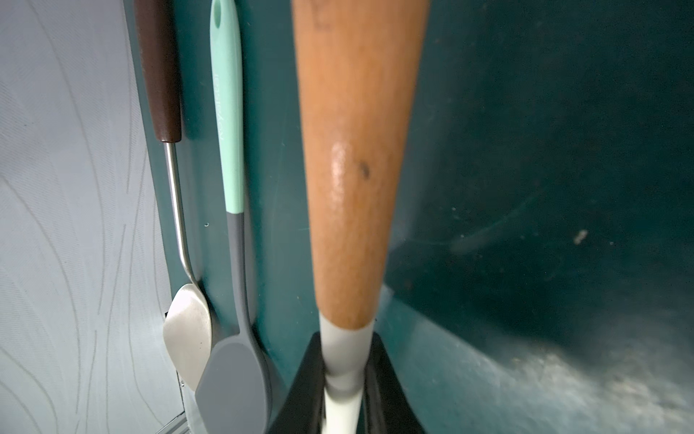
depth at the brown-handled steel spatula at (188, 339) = 27.7cm
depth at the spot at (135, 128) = 28.9cm
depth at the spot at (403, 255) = 9.7cm
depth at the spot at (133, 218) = 31.9cm
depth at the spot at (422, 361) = 10.4cm
